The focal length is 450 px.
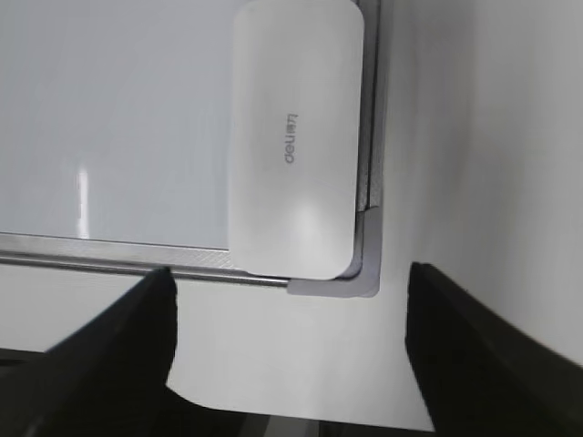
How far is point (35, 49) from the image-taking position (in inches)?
10.08

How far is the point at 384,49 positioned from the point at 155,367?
17.6 cm

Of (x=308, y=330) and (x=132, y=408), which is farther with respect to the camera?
(x=308, y=330)

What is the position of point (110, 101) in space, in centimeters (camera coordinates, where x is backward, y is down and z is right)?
(-25.2, -5.6, -10.2)

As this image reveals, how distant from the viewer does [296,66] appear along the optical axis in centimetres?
20.4

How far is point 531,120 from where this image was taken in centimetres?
22.3

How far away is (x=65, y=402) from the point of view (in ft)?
0.21

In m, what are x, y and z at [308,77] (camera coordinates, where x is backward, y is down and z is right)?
(-0.204, -0.056, 0.007)

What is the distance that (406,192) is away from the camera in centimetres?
23.6

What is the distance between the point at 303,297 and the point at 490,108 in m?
0.14

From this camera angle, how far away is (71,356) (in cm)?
7.8

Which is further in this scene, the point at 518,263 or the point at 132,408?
the point at 518,263

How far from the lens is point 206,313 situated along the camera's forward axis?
0.857ft

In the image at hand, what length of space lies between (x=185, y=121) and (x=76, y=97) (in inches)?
2.59

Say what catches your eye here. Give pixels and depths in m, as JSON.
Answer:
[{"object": "grey corner cap", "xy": [364, 264], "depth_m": 0.226}]

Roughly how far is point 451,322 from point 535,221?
0.17 meters

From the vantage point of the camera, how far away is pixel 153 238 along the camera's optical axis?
255 millimetres
